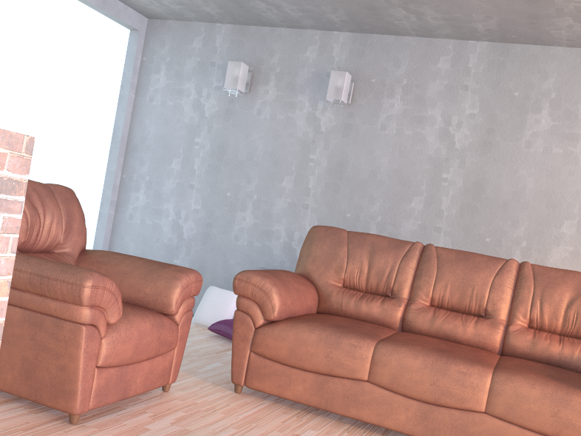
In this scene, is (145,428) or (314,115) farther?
(314,115)

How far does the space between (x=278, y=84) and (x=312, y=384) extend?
2.84 metres

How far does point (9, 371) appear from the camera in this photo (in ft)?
8.67

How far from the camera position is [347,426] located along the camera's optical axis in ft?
10.6

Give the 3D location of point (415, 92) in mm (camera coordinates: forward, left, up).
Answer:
(4951, -937, 933)

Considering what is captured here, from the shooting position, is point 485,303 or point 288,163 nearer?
point 485,303

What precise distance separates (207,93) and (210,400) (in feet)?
10.1

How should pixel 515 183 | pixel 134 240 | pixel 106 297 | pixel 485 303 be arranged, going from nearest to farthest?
pixel 106 297
pixel 485 303
pixel 515 183
pixel 134 240

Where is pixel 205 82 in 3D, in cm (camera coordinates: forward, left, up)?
(560, 72, 115)

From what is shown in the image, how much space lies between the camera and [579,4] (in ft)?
12.6

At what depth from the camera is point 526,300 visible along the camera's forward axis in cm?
360

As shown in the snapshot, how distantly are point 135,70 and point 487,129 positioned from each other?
304 cm

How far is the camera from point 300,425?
310cm

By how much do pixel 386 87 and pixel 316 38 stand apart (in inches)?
28.6

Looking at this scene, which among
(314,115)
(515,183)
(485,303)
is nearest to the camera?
(485,303)

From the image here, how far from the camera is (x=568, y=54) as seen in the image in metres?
4.59

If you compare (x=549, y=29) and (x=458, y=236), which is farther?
(x=458, y=236)

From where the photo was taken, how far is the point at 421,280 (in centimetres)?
381

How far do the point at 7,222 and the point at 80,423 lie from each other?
116 cm

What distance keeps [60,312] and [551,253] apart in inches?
133

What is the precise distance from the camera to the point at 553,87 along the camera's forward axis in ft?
15.1

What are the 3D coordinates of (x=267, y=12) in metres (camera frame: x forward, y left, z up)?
(5.06, 0.18, 1.56)

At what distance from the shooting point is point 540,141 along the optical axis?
4.61m
